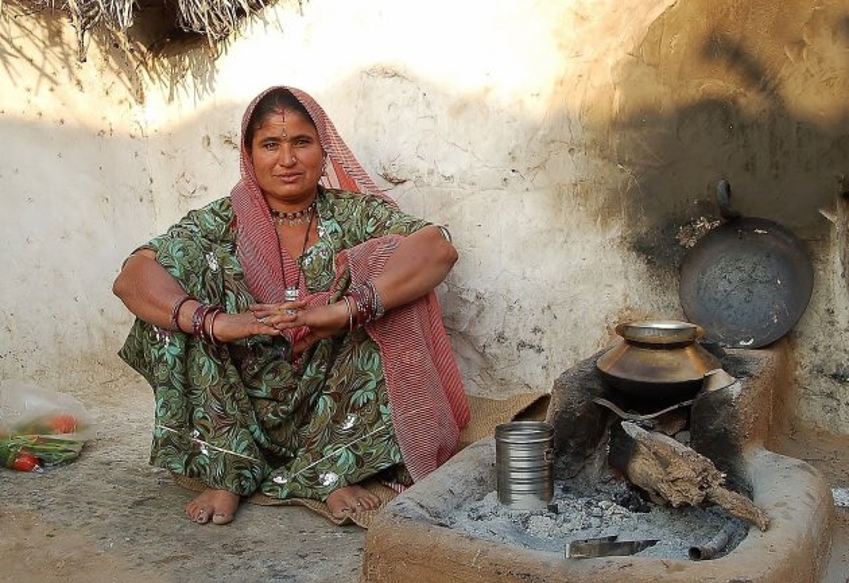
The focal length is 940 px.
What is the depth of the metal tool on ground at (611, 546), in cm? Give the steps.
Opposite edges: (565, 548), (657, 542)
Physical size ≈ 17.4 cm
Apparent size = √((657 - 565)² + (548 - 542)²) = 92 px
Depth = focal length × physical size / apparent size = 940 × 17.4 / 92 = 177.8 cm
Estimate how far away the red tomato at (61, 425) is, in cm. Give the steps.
Opposite edges: (48, 424), (77, 424)
Physical size ≈ 10.9 cm
Apparent size = 77 - 48 = 29 px
Depth = focal length × physical size / apparent size = 940 × 10.9 / 29 = 353.3 cm
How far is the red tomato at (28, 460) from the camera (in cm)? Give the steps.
Opposite edges: (12, 463), (40, 463)
Physical size ≈ 9.6 cm
Apparent size = 40 - 12 = 28 px
Depth = focal length × physical size / apparent size = 940 × 9.6 / 28 = 322.3 cm
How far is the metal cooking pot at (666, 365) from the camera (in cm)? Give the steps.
Opposite edges: (596, 364), (721, 364)
Physical size ≈ 31.1 cm
Apparent size = 721 - 596 = 125 px
Depth = focal length × physical size / apparent size = 940 × 31.1 / 125 = 233.9 cm
